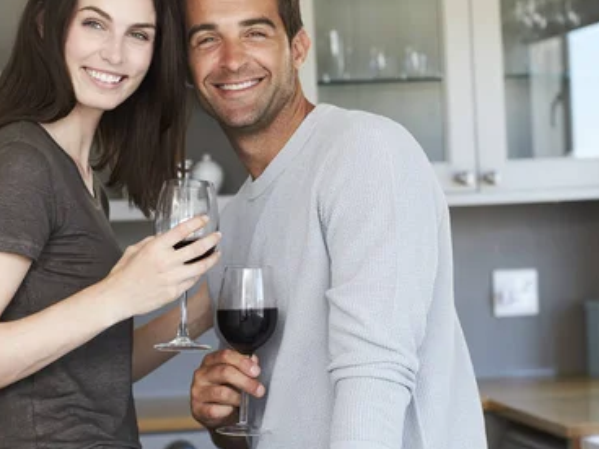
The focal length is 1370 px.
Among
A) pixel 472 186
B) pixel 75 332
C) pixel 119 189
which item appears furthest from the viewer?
pixel 472 186

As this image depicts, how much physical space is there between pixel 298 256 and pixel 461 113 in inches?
79.4

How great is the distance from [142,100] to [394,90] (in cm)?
185

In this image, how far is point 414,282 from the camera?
168 cm

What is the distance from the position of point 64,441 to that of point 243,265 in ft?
1.30

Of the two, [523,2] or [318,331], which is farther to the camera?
[523,2]

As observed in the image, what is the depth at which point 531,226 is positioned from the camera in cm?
414

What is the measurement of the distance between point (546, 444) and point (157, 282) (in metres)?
1.92

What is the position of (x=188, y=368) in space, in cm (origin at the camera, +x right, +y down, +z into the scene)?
(-32, 42, 398)

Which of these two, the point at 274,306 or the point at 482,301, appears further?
the point at 482,301

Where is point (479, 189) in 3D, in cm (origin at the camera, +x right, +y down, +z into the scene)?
(49, -10, 374)

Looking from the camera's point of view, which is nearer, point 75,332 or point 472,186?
point 75,332

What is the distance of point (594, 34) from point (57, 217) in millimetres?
2443

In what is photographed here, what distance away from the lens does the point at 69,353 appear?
67.1 inches

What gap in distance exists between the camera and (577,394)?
362 centimetres

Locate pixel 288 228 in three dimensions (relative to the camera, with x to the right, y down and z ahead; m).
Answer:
(-0.01, 0.01, 1.81)

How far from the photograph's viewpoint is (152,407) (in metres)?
3.76

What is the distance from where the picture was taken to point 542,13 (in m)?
3.77

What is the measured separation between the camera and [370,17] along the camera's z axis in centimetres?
375

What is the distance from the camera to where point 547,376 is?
13.4ft

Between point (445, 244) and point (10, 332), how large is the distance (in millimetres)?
586

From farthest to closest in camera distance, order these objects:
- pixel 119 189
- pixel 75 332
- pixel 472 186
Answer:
pixel 472 186, pixel 119 189, pixel 75 332

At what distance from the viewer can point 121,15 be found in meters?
1.80
